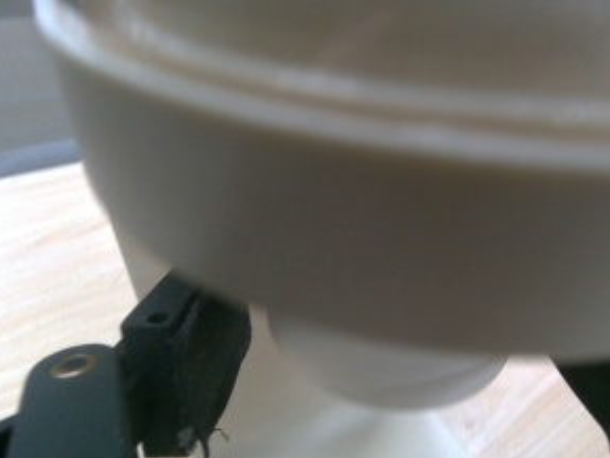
point 11,191 vs point 562,383 farther	Point 11,191
distance camera to point 454,410	212 mm
nearer to lens (point 248,440 / point 11,313)	Point 248,440
lens-to-point 488,454 distance	194 mm
point 488,454 distance from point 248,440	107 mm
point 475,448 depth	196 mm
point 562,383 / point 454,410 distance	61 mm
